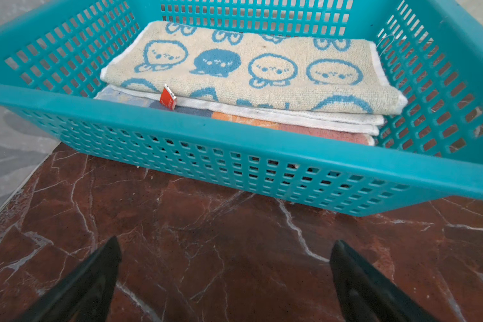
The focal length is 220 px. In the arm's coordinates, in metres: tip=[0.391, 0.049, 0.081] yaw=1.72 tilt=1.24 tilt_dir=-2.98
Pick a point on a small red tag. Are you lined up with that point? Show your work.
Small red tag: at (168, 97)
Where the gripper would land if lowered straight down: (227, 292)
Error right in the picture ≈ -0.049 m
Error up in the picture ≈ 0.129 m
Picture right, in the arm's axes = (cos(yaw), sin(yaw)) = (cos(1.72), sin(1.72)) = (-0.149, 0.989)
Picture up, in the arm's axes = (-sin(yaw), cos(yaw)) = (-0.989, -0.149)
Move = error right * picture right + error up * picture up = -0.049 * (-0.149, 0.989) + 0.129 * (-0.989, -0.149) = (-0.120, -0.068) m
Goal = tip + move = (0.391, 0.049) + (-0.120, -0.068) = (0.271, -0.019) m
Length of the move = sqrt((-0.120)^2 + (-0.068)^2) = 0.138 m
Lined up (within 0.02 m)? 0.138 >= 0.02, so no
